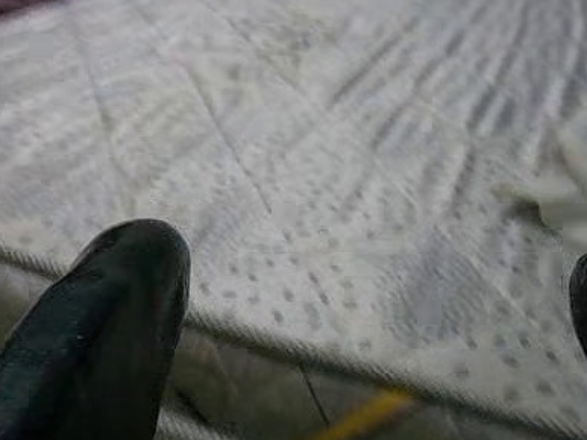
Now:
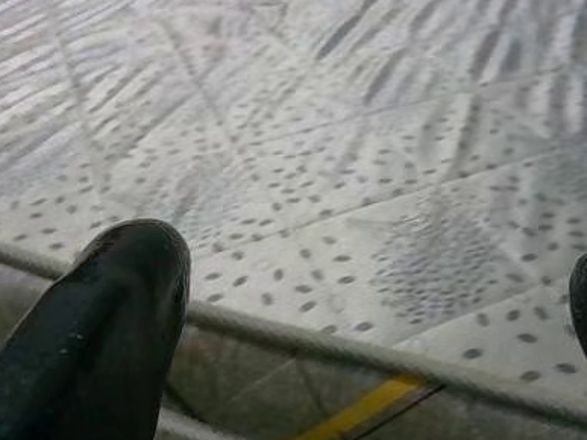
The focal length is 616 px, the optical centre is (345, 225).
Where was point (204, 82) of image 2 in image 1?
[223, 122]
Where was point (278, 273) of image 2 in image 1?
[288, 295]
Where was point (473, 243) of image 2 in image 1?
[466, 277]
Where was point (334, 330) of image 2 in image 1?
[337, 347]
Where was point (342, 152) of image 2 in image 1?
[349, 190]
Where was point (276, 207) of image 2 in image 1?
[288, 236]
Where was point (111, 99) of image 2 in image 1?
[137, 133]
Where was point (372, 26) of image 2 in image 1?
[379, 79]
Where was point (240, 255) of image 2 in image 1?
[254, 277]
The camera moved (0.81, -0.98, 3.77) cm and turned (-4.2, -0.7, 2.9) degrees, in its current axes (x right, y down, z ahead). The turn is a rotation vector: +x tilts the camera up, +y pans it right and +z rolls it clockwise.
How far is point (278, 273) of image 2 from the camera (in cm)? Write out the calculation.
Match in image 1: (288, 295)
Lens distortion: small
Corrected for the turn = (288, 295) rotated by (4.2, 0.7, -2.9) degrees = (298, 252)
Parallax in y = 252 - 273 = -21 px
Pixels from centre = 252 - 225 = 27 px
Depth = (focal length × move down - pixels from centre × move ahead) / parallax = (616 × (-0.98) - 27 × 3.77) / (-21) = (-603.68 - 101.79) / (-21) = -705.47 / (-21) = 33.6 cm
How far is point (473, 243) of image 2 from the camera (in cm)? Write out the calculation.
Match in image 1: (466, 277)
Lens distortion: small
Corrected for the turn = (466, 277) rotated by (4.2, 0.7, -2.9) degrees = (475, 225)
Parallax in y = 225 - 243 = -18 px
Pixels from centre = 225 - 225 = 0 px
Depth = (focal length × move down - pixels from centre × move ahead) / parallax = (616 × (-0.98) - 0 × 3.77) / (-18) = (-603.68 - 0) / (-18) = -603.68 / (-18) = 33.5 cm
